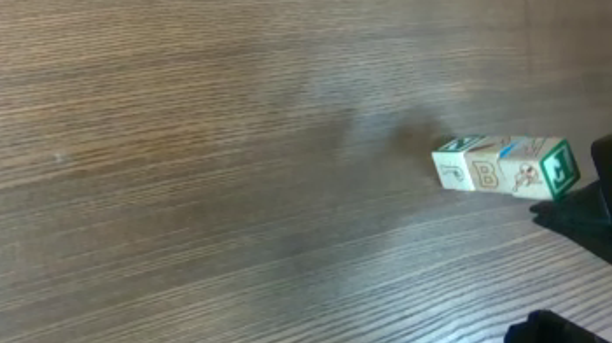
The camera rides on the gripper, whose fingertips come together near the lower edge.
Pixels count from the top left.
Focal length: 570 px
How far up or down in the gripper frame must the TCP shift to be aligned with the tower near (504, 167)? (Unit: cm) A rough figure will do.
down 10
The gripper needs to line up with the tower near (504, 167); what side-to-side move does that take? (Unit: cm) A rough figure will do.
right 17
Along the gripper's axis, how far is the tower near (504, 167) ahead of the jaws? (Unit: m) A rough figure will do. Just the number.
0.25
